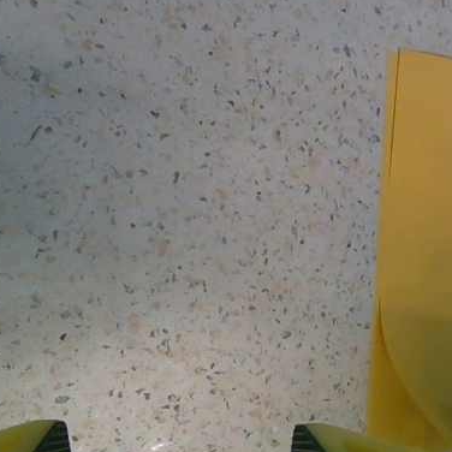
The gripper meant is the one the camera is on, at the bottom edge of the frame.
Please say whether the thin orange-yellow paper sheet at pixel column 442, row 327 lies to the right of the robot's hand. Answer: Yep
How far should I advance the hand so its fingertips are level with the thin orange-yellow paper sheet? Roughly is fine. Answer: Approximately 13 centimetres
